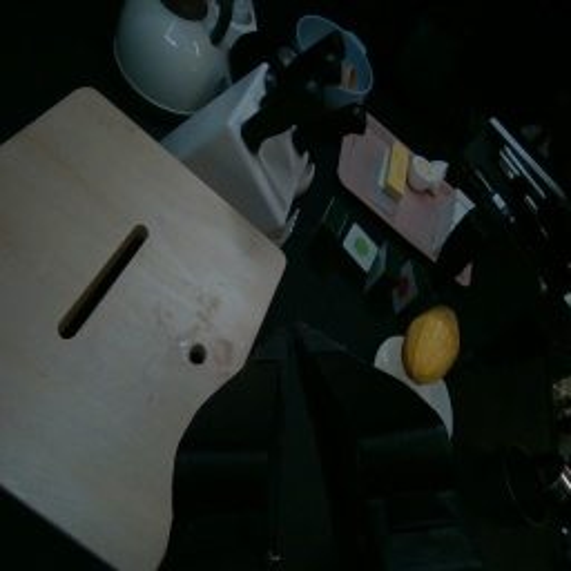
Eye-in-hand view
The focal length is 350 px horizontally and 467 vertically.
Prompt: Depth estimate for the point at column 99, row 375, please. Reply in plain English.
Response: Approximately 16.0 centimeters.

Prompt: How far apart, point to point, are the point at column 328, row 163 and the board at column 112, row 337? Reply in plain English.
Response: Roughly 39.1 centimeters in a straight line.

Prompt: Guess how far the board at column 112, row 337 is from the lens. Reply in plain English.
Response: Depth: 16.8 centimeters.

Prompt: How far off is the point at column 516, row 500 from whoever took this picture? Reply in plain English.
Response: Approximately 35.9 centimeters.

